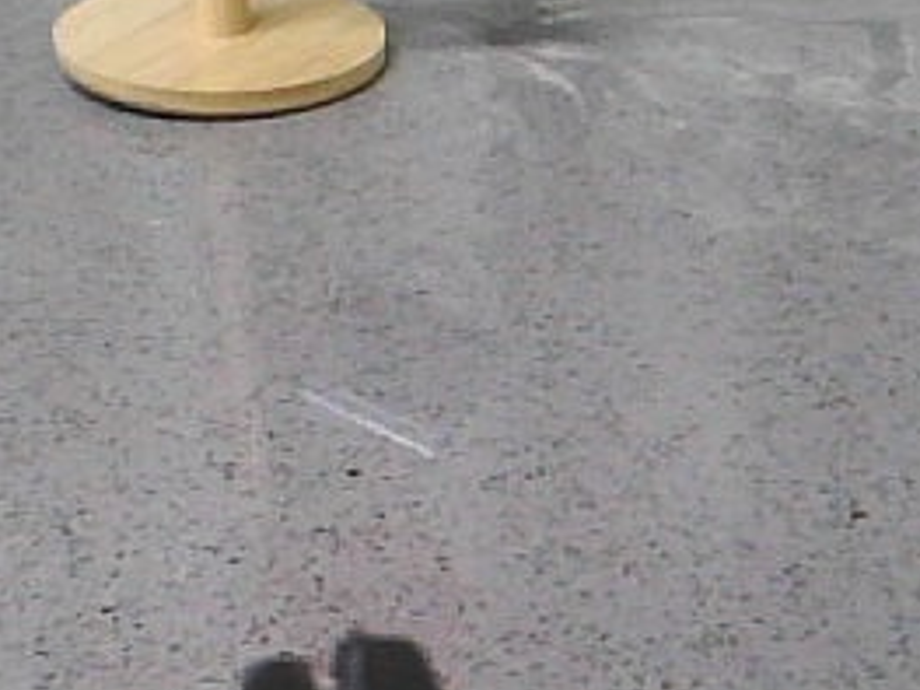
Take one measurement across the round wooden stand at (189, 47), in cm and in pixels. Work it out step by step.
Real size ≈ 12.2 cm
Edges: (57, 47), (386, 47)
Apparent size = 386 - 57 = 329 px
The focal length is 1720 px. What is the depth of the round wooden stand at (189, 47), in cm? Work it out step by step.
Distance from the camera = focal length · real size / apparent size = 1720 · 12.2 / 329 = 63.8 cm
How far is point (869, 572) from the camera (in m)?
0.369
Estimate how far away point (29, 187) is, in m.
0.561
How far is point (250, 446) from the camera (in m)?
0.418
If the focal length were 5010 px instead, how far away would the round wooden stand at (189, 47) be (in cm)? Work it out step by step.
Distance from the camera = focal length · real size / apparent size = 5010 · 12.2 / 329 = 185.8 cm
